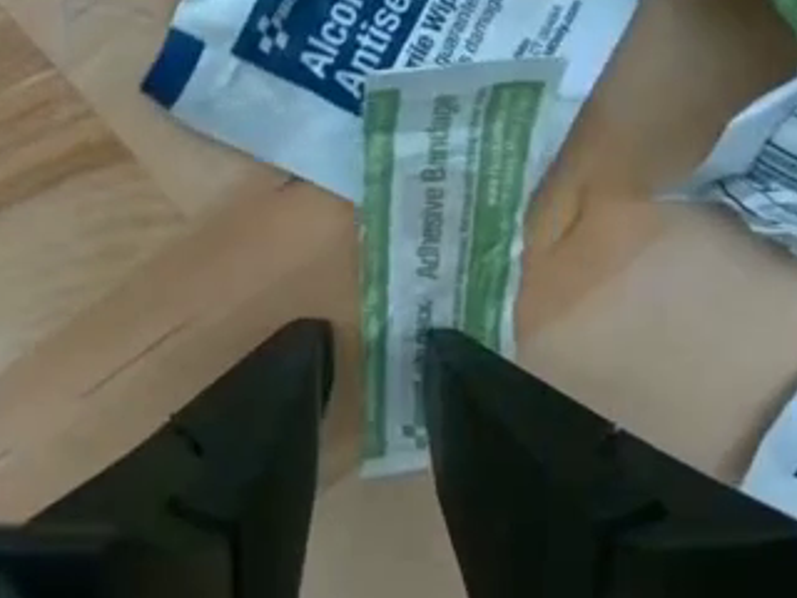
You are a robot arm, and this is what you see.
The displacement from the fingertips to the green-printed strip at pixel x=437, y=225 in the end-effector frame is 0.3 inches to the right, 0.9 inches up and 0.3 inches back.
